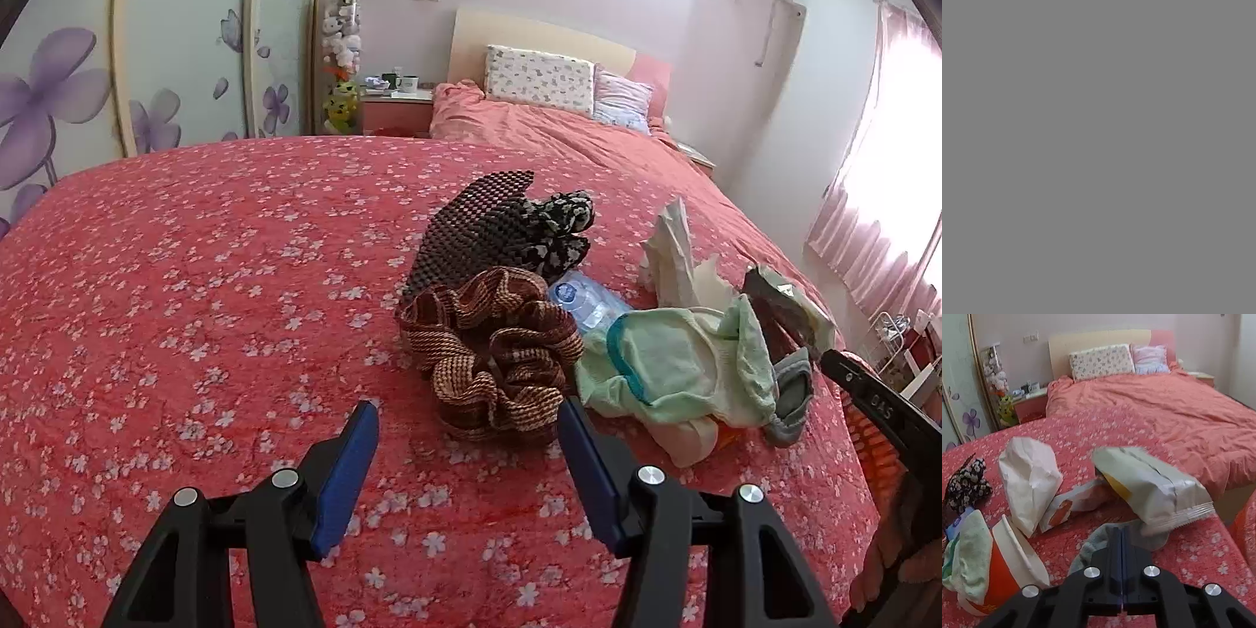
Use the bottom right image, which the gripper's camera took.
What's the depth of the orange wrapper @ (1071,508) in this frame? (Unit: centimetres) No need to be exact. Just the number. 19
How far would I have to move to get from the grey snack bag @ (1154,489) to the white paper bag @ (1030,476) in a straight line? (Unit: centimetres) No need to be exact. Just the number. 13
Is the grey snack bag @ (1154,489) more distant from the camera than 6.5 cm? yes
